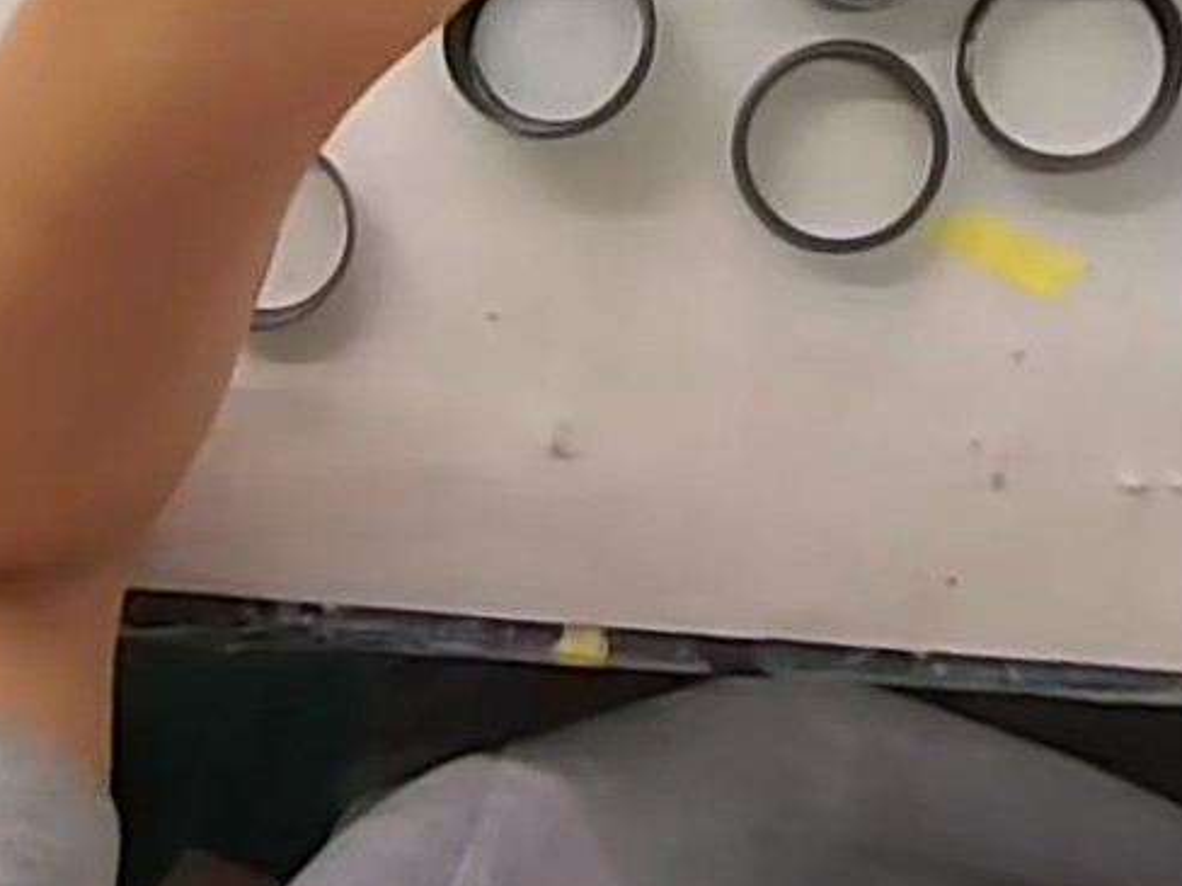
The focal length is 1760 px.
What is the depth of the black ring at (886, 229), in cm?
36.4
